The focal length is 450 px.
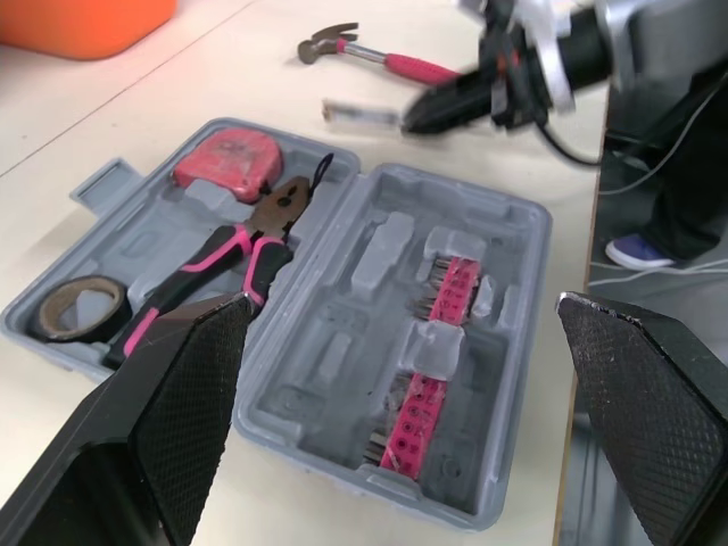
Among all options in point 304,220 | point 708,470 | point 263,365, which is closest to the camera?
point 708,470

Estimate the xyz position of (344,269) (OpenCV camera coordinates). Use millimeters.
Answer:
(-11, -2, 255)

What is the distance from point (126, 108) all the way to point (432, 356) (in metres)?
0.319

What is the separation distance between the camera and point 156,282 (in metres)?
0.245

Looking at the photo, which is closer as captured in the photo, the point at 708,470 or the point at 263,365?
the point at 708,470

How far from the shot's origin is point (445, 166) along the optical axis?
13.16 inches

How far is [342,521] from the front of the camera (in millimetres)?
186

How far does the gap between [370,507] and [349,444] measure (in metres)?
0.027

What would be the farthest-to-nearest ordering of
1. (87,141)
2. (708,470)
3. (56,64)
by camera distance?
(56,64), (87,141), (708,470)

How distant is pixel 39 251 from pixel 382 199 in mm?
211

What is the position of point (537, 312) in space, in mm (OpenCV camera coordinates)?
(93, 21, 240)

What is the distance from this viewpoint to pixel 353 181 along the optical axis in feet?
0.965

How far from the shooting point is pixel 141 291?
0.240m

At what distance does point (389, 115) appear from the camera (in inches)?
14.49

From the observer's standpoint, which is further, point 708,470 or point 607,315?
point 607,315

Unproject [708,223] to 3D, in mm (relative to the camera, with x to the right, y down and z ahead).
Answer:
(799, -115, 1033)

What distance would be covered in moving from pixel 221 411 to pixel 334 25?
445 mm

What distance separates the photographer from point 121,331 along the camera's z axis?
0.758ft

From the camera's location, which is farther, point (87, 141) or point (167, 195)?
point (87, 141)

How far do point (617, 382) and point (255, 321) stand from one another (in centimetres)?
18.0

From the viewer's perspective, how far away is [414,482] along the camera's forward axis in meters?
0.182

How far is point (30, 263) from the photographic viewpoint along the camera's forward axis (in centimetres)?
25.9

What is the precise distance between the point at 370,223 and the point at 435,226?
4.0 cm
